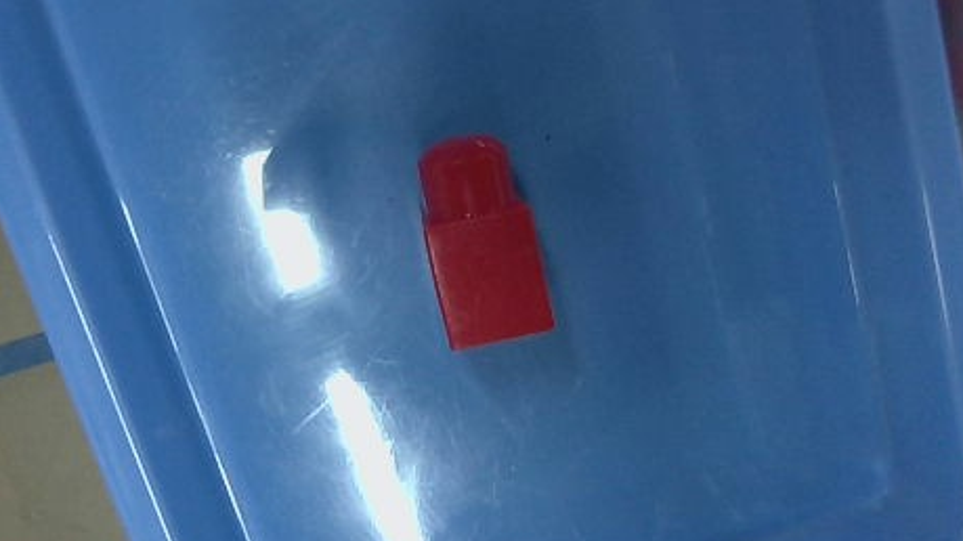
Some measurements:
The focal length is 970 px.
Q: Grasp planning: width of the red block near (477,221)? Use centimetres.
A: 3 cm
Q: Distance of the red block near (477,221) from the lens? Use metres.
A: 0.27 m
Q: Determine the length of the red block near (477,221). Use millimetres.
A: 59 mm
